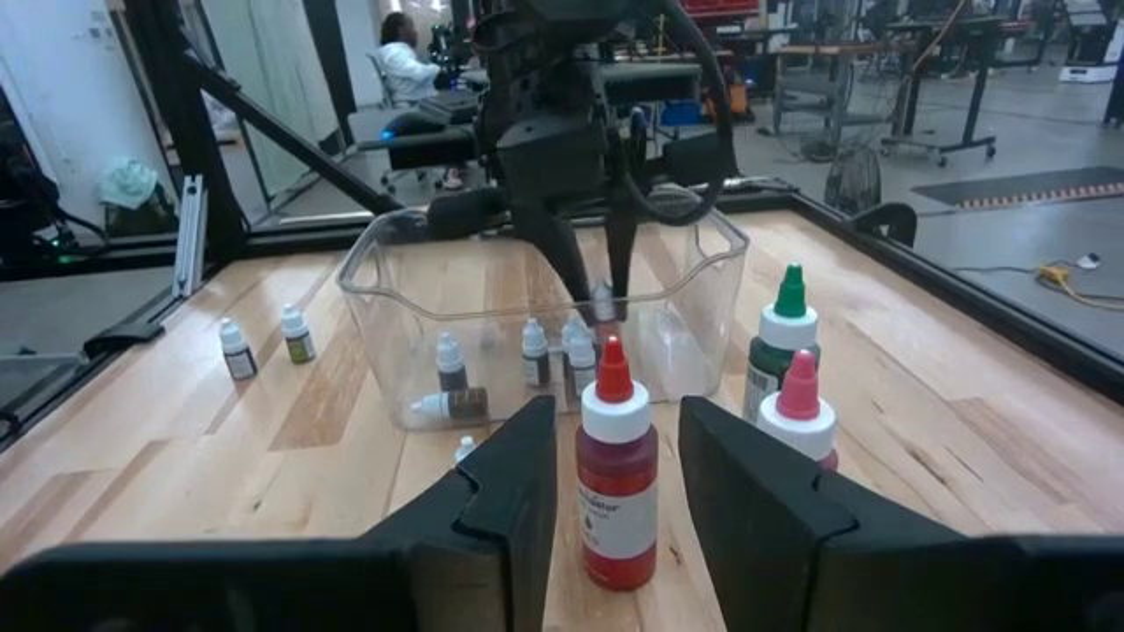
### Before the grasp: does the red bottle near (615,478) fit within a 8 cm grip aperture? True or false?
true

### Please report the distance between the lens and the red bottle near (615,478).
approximately 22.7 cm

